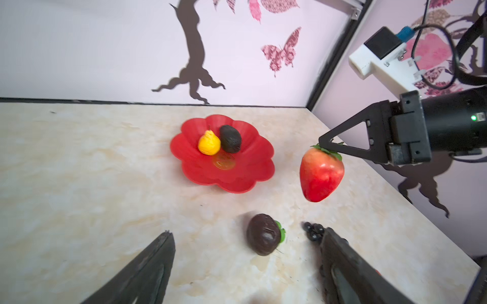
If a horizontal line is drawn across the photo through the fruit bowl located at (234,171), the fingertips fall below it.
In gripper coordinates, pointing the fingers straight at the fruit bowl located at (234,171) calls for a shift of 2.8 centimeters to the left and 16.0 centimeters down.
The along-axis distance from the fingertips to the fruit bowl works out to 29.4 centimeters.
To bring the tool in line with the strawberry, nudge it right.
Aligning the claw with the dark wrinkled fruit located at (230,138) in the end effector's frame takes 3.8 centimeters to the left and 9.6 centimeters down.
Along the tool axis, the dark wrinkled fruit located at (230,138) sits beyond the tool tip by 34.1 centimeters.
